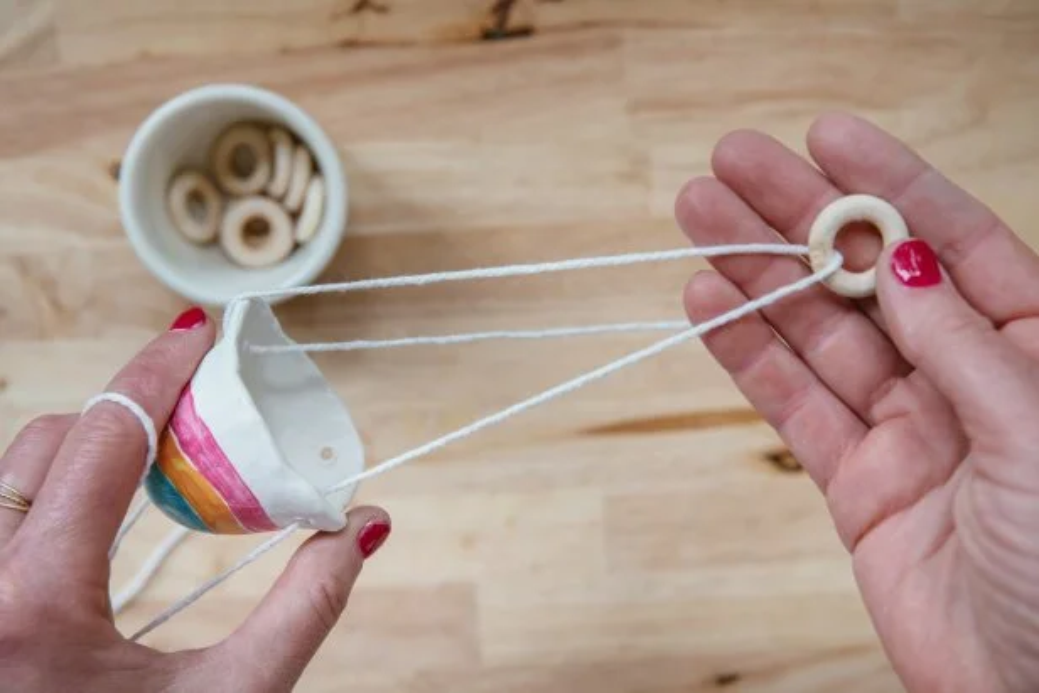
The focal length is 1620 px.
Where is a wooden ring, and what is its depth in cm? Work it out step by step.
Location: (842, 220)
Endpoints: (830, 289), (874, 198)
Apparent span = √((874 - 830)² + (289 - 198)²) = 101 px
Physical span ≈ 3.0 cm
Distance from the camera = focal length · physical span / apparent span = 1620 · 3.0 / 101 = 48.1 cm
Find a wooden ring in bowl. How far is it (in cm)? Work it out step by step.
Location: (257, 231)
Endpoints: (223, 221), (294, 247)
Apparent span = √((294 - 223)² + (247 - 221)²) = 76 px
Physical span ≈ 2.6 cm
Distance from the camera = focal length · physical span / apparent span = 1620 · 2.6 / 76 = 55.4 cm
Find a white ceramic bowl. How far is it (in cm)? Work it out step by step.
Location: (191, 149)
Endpoints: (139, 128), (319, 273)
Apparent span = √((319 - 139)² + (273 - 128)²) = 231 px
Physical span ≈ 7.7 cm
Distance from the camera = focal length · physical span / apparent span = 1620 · 7.7 / 231 = 54.0 cm
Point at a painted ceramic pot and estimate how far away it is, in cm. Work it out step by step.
Location: (255, 439)
Endpoints: (245, 533), (269, 307)
Apparent span = √((269 - 245)² + (533 - 307)²) = 227 px
Physical span ≈ 6.2 cm
Distance from the camera = focal length · physical span / apparent span = 1620 · 6.2 / 227 = 44.2 cm
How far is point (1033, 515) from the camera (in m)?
0.44
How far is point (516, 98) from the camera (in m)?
0.58
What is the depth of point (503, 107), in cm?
57.8
